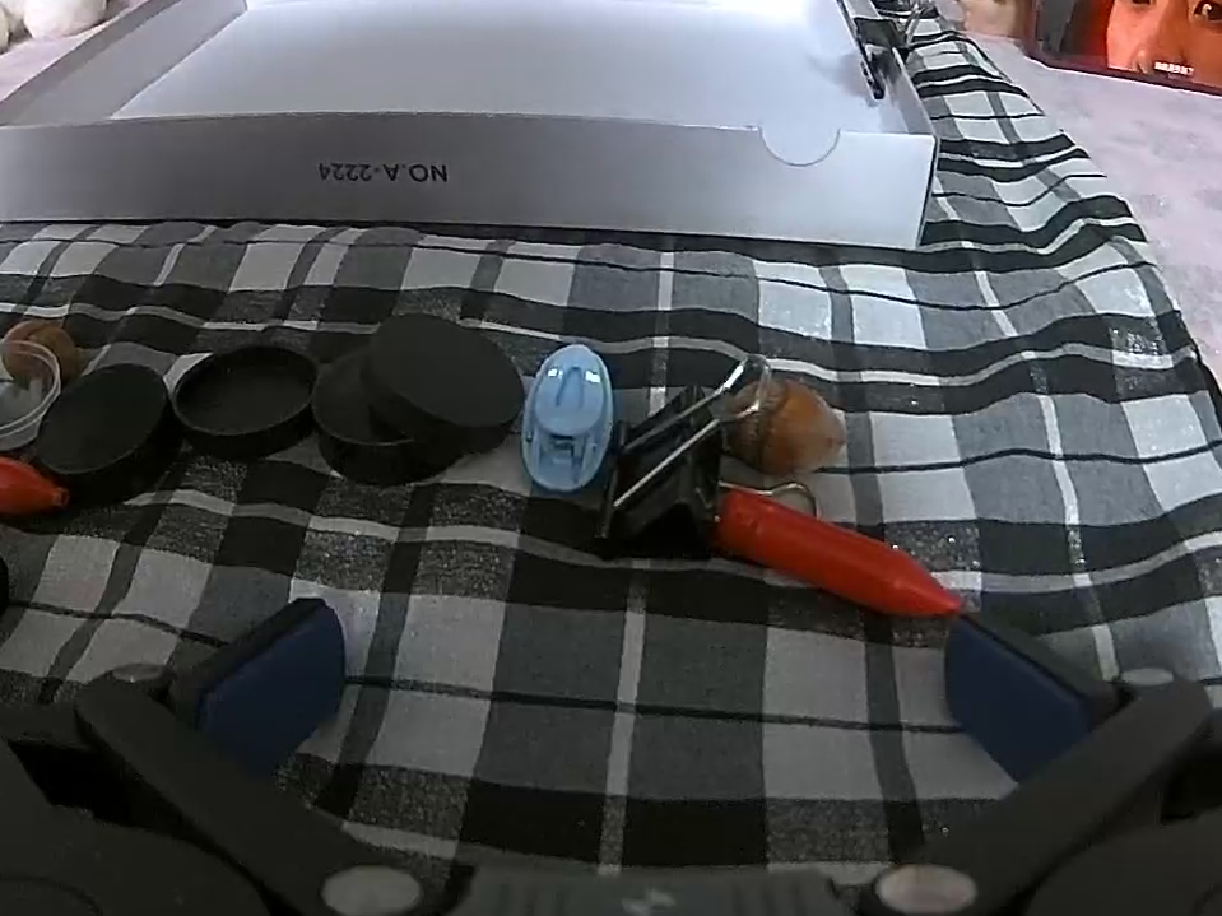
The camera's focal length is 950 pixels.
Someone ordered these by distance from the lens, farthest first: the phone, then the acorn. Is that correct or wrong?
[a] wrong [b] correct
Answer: [b]
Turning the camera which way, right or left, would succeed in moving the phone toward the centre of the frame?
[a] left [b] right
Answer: [b]
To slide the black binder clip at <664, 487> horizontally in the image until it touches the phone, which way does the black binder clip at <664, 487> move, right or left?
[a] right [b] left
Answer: [a]
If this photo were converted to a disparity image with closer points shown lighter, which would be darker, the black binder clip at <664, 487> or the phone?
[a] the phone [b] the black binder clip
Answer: [a]
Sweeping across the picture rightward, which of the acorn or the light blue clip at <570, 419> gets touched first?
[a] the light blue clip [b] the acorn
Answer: [a]
